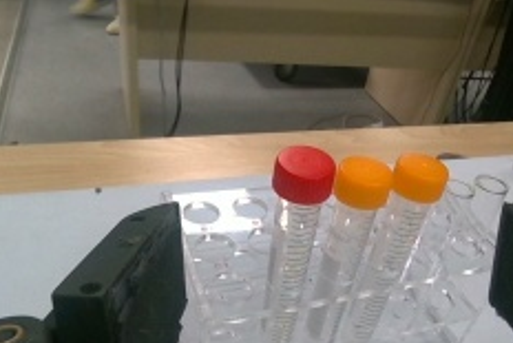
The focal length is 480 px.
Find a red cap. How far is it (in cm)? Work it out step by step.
Pixel: (304, 167)
Edges: (276, 169), (332, 180)
Apparent span = √((332 - 276)² + (180 - 169)²) = 57 px
Real span ≈ 1.9 cm
Distance from the camera = focal length × real span / apparent span = 480 × 1.9 / 57 = 16.0 cm
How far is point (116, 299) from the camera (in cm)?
6.8
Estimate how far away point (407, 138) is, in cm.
52.6
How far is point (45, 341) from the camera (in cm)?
6.3
